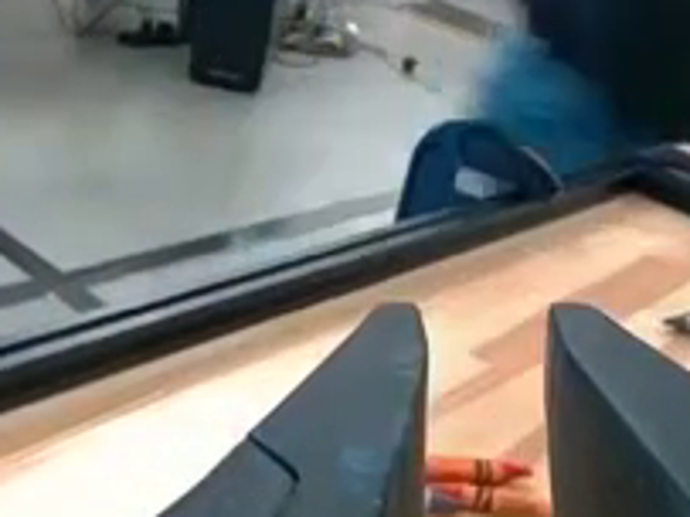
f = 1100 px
camera range to point (606,297) - 62.9 cm
camera range to point (62,52) - 386.8 cm
camera range to point (134,348) - 46.9 cm
camera range to point (107,232) - 264.1 cm
